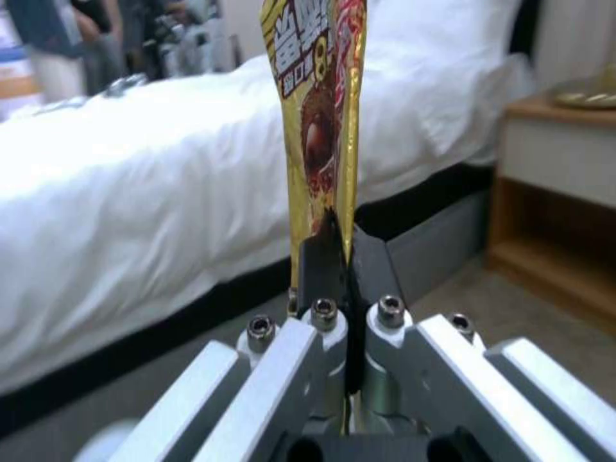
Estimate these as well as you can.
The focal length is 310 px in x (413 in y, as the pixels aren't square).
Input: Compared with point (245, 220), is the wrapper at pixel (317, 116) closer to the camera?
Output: yes
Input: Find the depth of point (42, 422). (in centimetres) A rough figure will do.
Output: 63
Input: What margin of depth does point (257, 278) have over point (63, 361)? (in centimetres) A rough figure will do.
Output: 21
